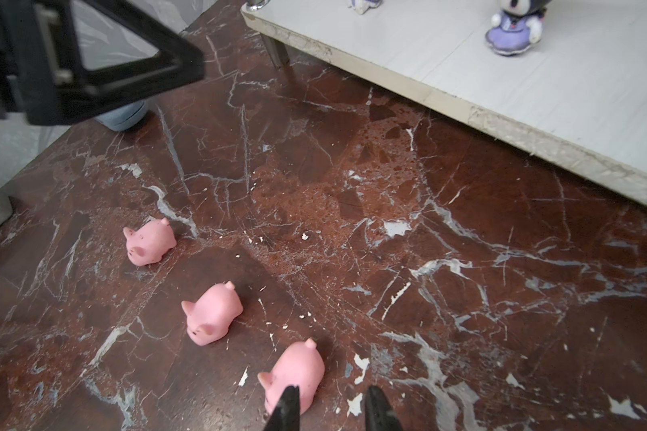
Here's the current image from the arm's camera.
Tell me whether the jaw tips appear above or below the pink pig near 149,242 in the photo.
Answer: The jaw tips appear below the pink pig near 149,242 in the photo.
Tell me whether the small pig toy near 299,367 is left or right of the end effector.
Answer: The answer is left.
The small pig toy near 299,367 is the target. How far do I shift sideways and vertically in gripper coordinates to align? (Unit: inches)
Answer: Move the gripper 0.6 inches to the left and 2.1 inches down.
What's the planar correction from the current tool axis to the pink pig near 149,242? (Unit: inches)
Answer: To line the gripper up with the pink pig near 149,242 in its own frame, it should move 6.5 inches to the left and 1.0 inches down.
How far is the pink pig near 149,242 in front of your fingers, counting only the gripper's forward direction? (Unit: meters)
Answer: About 0.168 meters, forward only.
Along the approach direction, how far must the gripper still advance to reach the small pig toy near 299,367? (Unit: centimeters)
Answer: That'd be 5.8 centimeters.
